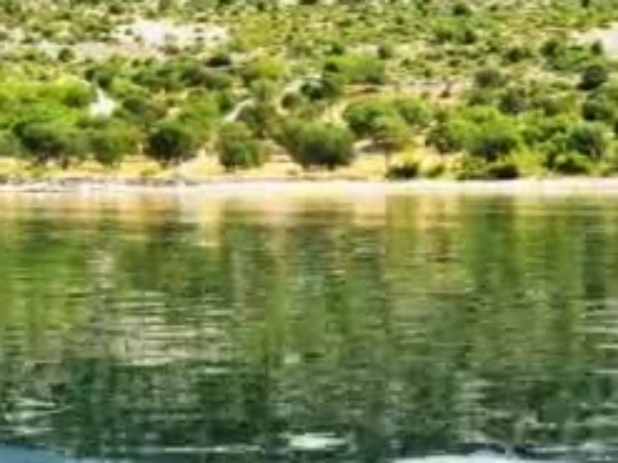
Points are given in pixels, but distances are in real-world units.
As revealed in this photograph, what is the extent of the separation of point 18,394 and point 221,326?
711 cm

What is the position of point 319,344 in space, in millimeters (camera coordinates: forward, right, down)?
(26115, 129, 1448)

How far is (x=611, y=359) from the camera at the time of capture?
80.1 feet

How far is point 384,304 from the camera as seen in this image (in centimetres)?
3181

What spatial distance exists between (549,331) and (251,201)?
51.1 metres

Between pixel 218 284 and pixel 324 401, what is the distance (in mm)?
15423

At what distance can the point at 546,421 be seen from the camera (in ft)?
63.7

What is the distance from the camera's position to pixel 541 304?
31.8 m

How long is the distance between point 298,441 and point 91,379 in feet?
16.5

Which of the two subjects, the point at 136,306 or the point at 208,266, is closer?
the point at 136,306

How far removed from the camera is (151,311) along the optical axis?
3091 cm

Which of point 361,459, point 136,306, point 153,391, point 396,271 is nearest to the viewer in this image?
point 361,459

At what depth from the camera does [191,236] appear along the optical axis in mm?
52170

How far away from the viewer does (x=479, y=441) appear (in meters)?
18.3

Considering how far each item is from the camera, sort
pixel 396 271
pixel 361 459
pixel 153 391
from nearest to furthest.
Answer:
pixel 361 459 → pixel 153 391 → pixel 396 271

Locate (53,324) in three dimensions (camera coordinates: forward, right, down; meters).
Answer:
(28.95, -3.63, 1.32)

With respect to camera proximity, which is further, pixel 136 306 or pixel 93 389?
pixel 136 306

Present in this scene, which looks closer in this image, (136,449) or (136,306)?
(136,449)

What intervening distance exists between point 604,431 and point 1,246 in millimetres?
30306

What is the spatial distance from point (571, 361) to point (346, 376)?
10.0ft

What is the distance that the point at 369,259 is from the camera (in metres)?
42.6

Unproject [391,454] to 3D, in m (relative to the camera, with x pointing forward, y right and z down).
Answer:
(17.74, 0.72, 1.94)

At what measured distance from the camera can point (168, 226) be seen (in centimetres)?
5784
